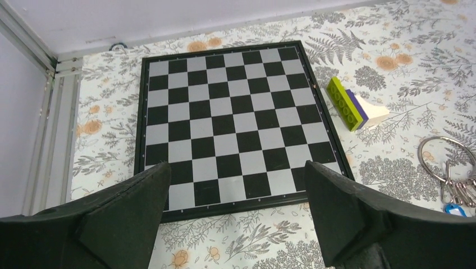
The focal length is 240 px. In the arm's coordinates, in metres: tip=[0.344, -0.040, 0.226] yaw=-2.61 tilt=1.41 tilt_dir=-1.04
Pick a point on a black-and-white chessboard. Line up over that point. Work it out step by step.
Black-and-white chessboard: at (233, 123)
Going straight down, the gripper lands at: (240, 229)
Error right in the image ~ -0.010 m
Error up in the image ~ 0.159 m
Image right, in the arm's axes = (cos(yaw), sin(yaw)) = (cos(-2.61), sin(-2.61)) = (-0.862, -0.507)
Image up, in the arm's axes = (-sin(yaw), cos(yaw)) = (0.507, -0.862)
Move = error right * image right + error up * image up = -0.010 * (-0.862, -0.507) + 0.159 * (0.507, -0.862) = (0.089, -0.132) m
New position = tip + move = (0.344, -0.040) + (0.089, -0.132) = (0.433, -0.172) m
Distance to move = sqrt(0.089**2 + (-0.132)**2) = 0.159 m
Lined up before the move (within 0.02 m)? 0.159 >= 0.02, so no
